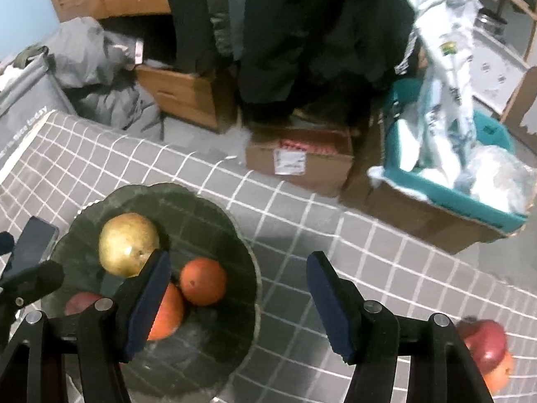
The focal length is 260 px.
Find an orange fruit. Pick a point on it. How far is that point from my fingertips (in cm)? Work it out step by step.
Where the fingertips would meet: at (239, 261), depth ~ 12.9 cm
Orange fruit: at (203, 278), depth ~ 21.6 cm
Forward = object depth - fingertip depth = 21.6 - 12.9 = 8.7 cm
Right of the fingertips ~ -3.1 cm
Down from the fingertips ~ 4.1 cm
Distance = sqrt(forward**2 + right**2 + down**2) = sqrt(8.7**2 + (-3.1)**2 + 4.1**2) = 10.1 cm
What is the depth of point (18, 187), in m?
0.337
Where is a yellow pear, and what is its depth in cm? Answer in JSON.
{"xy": [129, 237], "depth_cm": 22.2}
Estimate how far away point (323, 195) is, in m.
0.676
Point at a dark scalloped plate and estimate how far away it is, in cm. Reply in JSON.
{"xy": [180, 372], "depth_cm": 20.2}
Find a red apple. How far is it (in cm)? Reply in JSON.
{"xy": [83, 299], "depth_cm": 19.7}
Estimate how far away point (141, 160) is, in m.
0.331
